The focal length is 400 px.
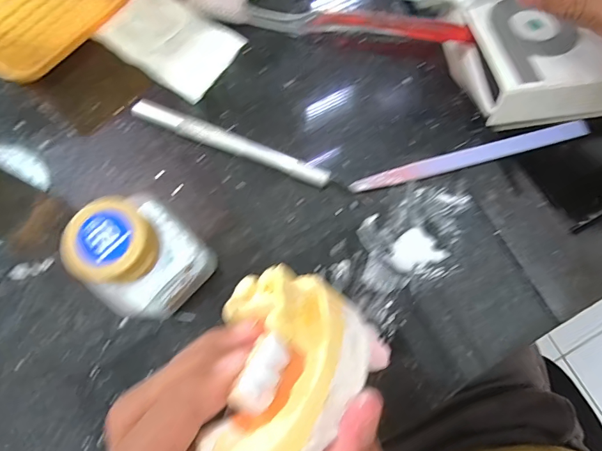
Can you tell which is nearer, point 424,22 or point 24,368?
point 24,368

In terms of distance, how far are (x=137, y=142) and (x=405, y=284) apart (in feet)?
0.553

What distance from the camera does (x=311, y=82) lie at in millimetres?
241

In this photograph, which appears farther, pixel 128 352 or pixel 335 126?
pixel 335 126

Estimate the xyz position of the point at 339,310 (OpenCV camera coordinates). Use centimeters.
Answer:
(1.3, 2.8, 13.2)

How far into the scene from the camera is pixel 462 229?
0.217 meters

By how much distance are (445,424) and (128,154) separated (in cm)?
39.1

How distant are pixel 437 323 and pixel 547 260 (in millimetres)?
68

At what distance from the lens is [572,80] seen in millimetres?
211

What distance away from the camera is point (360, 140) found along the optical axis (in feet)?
0.753

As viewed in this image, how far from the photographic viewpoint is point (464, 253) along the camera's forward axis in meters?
0.214

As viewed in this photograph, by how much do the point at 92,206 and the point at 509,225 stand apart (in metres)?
0.202

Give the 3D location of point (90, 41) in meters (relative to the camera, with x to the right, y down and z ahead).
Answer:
(-0.128, -0.112, 0.244)

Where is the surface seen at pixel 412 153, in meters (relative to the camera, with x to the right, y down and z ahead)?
(0.064, -0.041, 0.228)

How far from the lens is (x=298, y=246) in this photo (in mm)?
214

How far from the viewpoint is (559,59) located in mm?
212

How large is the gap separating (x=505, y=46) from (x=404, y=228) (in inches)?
4.61

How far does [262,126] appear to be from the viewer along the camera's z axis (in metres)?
0.232

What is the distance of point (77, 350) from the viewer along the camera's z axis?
20.1 cm

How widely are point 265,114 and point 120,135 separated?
8.3 cm
